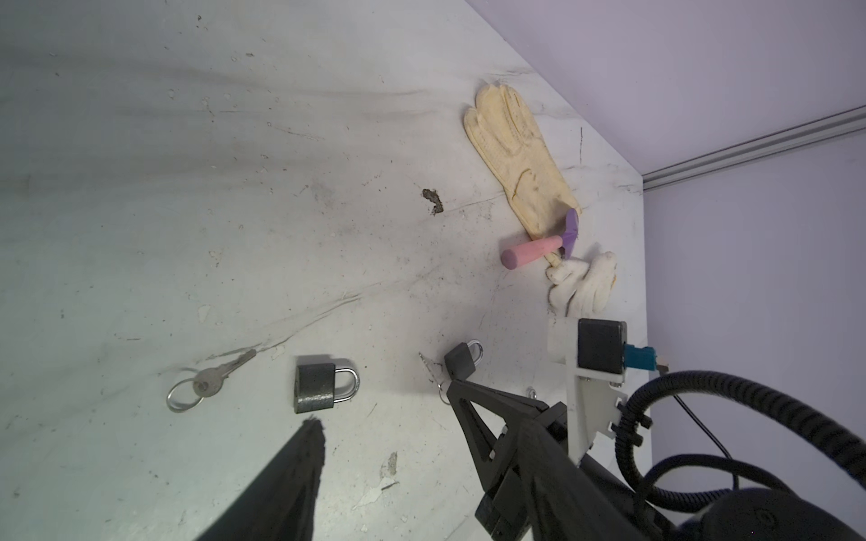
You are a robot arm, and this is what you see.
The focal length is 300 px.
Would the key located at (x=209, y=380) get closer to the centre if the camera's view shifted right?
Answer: no
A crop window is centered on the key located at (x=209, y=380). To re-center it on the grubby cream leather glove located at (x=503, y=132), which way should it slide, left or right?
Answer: right
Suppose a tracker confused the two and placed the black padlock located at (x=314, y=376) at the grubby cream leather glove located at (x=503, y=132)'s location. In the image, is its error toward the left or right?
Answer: right
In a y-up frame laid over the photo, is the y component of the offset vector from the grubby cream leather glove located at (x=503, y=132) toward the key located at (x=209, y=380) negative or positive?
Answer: negative
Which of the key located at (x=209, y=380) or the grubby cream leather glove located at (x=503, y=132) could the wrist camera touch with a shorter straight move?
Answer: the key
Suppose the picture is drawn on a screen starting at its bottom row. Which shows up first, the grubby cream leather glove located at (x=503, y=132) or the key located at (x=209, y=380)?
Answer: the key
